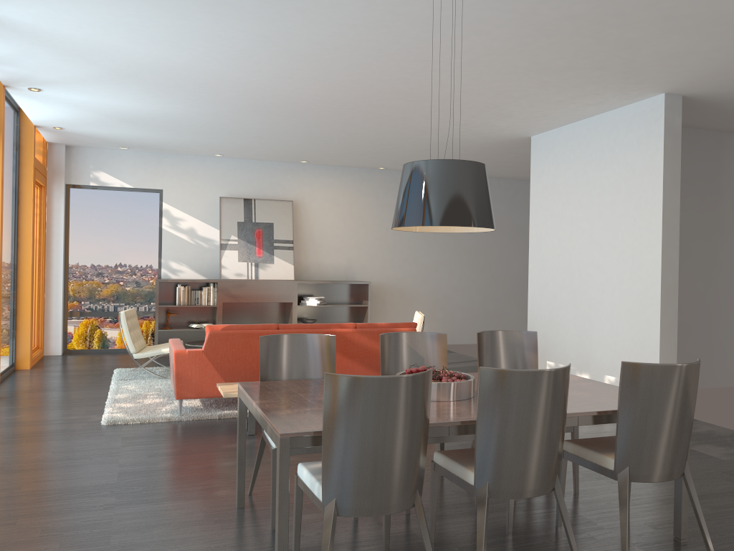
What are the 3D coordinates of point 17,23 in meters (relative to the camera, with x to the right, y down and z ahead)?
(-2.59, -1.82, 4.71)

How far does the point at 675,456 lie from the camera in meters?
3.06

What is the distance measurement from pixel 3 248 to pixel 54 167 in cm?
241

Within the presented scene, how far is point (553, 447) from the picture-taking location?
2818 mm

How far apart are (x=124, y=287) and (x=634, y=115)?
7.65 metres

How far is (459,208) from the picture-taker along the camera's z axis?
320 centimetres

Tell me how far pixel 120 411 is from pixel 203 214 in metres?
5.01

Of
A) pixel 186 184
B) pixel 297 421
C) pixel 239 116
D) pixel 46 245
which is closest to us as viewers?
pixel 297 421

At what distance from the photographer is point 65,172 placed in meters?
9.62

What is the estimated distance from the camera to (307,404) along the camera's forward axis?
3.12m

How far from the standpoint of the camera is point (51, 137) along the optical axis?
8969 mm

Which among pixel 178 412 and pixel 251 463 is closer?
pixel 251 463

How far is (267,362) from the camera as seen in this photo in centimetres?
383

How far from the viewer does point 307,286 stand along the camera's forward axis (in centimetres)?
1075

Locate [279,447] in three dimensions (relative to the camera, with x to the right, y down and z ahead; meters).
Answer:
(-0.36, 0.72, 2.57)

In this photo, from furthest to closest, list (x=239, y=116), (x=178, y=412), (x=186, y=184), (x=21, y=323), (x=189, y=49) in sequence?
1. (x=186, y=184)
2. (x=21, y=323)
3. (x=239, y=116)
4. (x=178, y=412)
5. (x=189, y=49)

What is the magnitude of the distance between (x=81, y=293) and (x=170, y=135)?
9.87 ft

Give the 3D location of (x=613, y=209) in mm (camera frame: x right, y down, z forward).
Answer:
(2650, -654, 6842)

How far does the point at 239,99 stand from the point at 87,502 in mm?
4398

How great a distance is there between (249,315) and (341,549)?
23.1 feet

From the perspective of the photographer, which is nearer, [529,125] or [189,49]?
[189,49]

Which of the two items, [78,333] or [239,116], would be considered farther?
[78,333]

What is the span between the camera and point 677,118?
20.5ft
